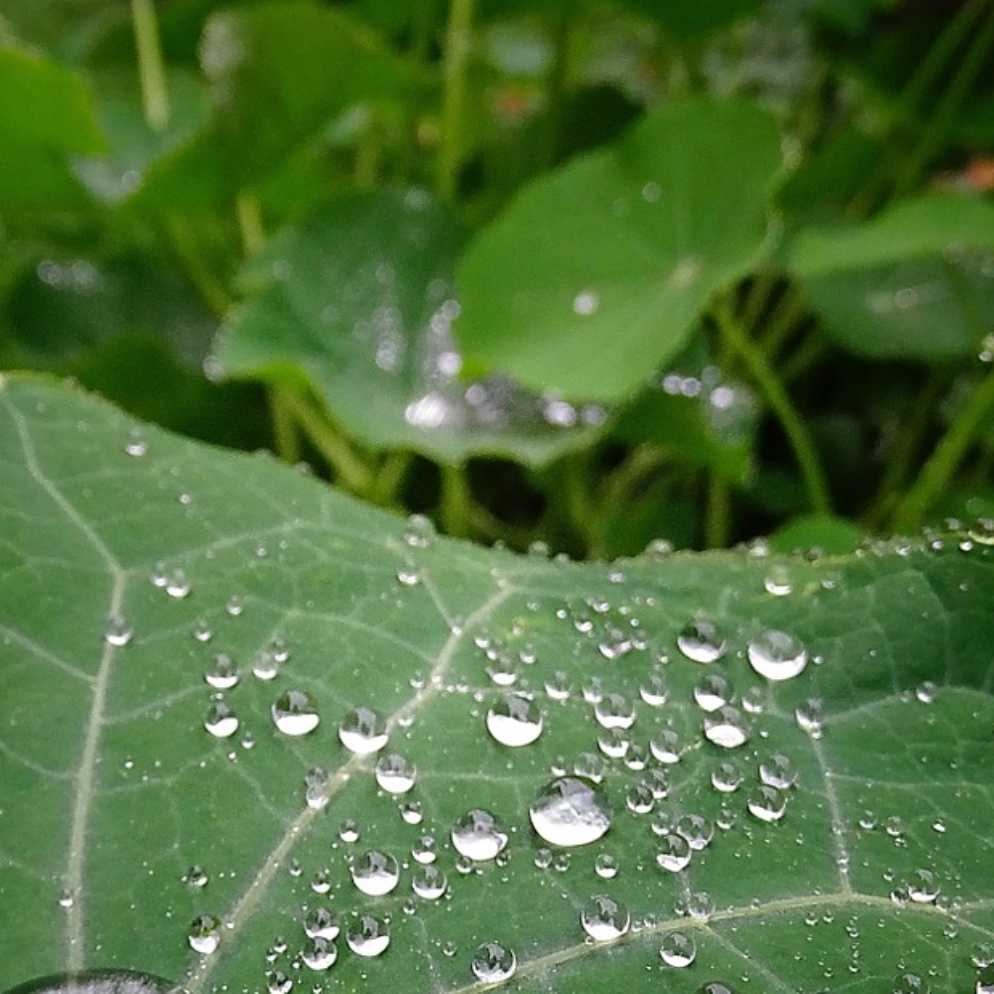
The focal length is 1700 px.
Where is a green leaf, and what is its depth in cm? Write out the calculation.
Location: (387, 336)
Edges: (268, 249), (559, 455)
Size in the image = sqrt((559 - 268)^2 + (455 - 249)^2) = 357 px
Physical size: about 4.3 cm
Depth = focal length * physical size / size in the image = 1700 * 4.3 / 357 = 20.5 cm
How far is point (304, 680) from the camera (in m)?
0.14
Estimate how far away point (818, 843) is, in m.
0.13
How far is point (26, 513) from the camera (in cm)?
14.8
